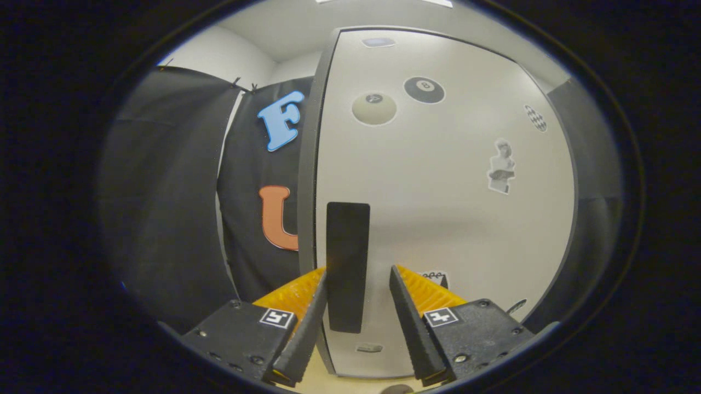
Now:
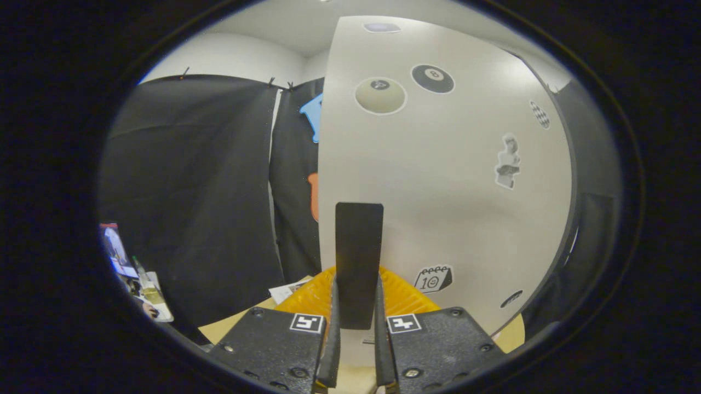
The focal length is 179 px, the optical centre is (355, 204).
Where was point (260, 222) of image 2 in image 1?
[208, 238]
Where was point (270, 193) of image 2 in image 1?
[217, 207]
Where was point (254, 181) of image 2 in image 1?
[203, 191]
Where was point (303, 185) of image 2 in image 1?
[253, 199]
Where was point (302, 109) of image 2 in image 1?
[260, 113]
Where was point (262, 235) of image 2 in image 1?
[210, 252]
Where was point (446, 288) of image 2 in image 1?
hidden
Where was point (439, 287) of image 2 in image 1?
hidden
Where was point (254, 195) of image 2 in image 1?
[202, 206]
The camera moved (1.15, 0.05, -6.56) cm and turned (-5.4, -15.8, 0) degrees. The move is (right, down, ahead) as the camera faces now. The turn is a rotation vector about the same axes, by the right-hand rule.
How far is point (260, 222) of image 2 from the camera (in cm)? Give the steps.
In image 1: (208, 238)
Lens distortion: too large to triangulate
Estimated depth: about 94.7 cm
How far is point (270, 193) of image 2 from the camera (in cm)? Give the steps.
In image 1: (217, 207)
Lens distortion: too large to triangulate
Estimated depth: about 102.9 cm
